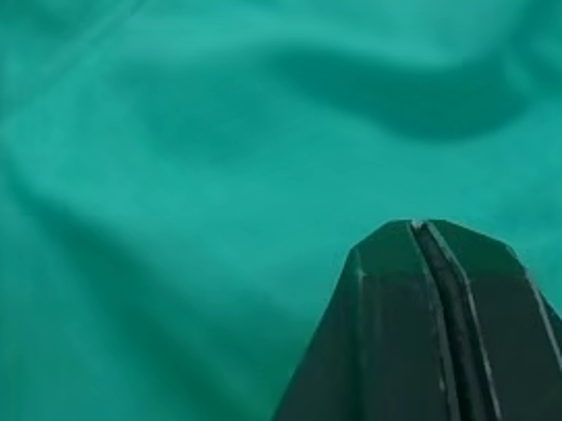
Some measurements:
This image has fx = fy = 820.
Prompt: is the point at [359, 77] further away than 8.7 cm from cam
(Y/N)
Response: Y

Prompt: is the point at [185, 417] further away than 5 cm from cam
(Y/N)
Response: Y

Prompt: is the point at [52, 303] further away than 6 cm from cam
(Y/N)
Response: Y

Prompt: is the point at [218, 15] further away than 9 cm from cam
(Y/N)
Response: Y

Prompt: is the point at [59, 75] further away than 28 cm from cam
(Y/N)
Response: N

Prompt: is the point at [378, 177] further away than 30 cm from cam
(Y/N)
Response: N

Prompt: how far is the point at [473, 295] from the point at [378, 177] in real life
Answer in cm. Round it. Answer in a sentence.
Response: In the real scene, the point at [378, 177] and the point at [473, 295] are separated by 5 cm, point to point.

